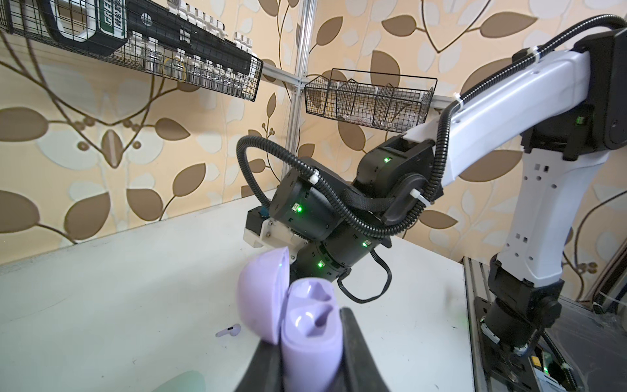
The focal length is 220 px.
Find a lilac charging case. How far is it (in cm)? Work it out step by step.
Position in the image: (312, 325)
Edge pixels: (264, 340), (334, 296)
Size in pixels = √((334 − 264)² + (340 − 296)²) = 83 px
Actual size ≈ 2.8 cm
Depth = focal length × actual size ÷ size in pixels = 220 × 2.8 ÷ 83 = 7.4 cm
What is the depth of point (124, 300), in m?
0.349
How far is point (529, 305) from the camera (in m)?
0.342
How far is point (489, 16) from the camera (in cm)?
57.0
